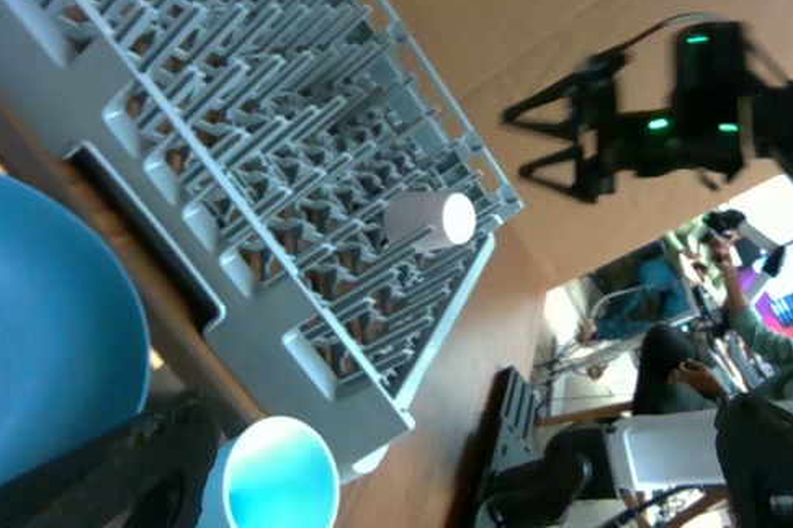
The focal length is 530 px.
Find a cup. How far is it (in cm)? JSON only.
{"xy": [419, 208], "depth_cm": 59.3}
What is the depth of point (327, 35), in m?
0.713
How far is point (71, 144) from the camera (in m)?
0.353
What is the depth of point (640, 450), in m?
0.477
